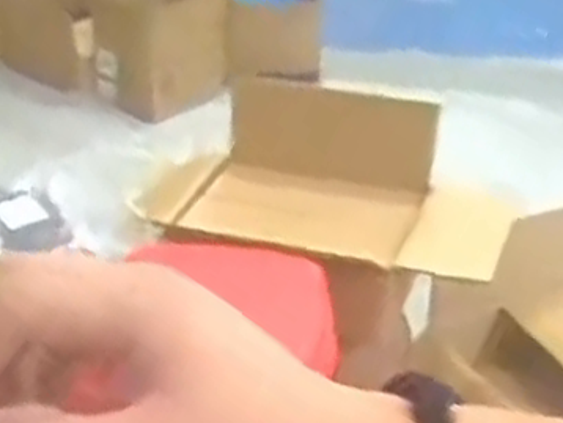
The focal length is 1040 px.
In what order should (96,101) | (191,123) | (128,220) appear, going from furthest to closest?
(96,101) → (191,123) → (128,220)

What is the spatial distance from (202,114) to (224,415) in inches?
78.81

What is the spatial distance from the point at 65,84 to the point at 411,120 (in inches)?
60.23

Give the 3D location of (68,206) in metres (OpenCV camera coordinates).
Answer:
(-0.282, -0.006, 1.362)

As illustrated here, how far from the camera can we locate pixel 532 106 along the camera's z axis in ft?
9.047

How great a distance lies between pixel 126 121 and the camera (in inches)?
94.76

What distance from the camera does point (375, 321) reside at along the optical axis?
1.547 metres

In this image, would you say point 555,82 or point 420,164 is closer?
point 420,164

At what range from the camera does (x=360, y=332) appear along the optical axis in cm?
155.5

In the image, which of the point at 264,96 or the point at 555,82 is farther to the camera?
the point at 555,82

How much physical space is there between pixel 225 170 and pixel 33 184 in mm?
286

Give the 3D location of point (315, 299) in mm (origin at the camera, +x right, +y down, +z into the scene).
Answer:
(40, 105, 1229)

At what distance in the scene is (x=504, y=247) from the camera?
162.4 centimetres

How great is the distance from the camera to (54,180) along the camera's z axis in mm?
1439

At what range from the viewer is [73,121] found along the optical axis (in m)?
2.379

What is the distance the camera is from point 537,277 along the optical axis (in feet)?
5.410

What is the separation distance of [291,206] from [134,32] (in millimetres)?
941

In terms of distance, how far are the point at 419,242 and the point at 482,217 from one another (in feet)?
0.363

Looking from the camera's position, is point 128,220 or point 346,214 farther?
point 346,214

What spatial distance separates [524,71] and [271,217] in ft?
4.407

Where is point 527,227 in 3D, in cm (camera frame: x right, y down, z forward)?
(38.1, 2.5, 161.7)

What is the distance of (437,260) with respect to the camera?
1.561 meters

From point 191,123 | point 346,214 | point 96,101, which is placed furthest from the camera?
point 96,101
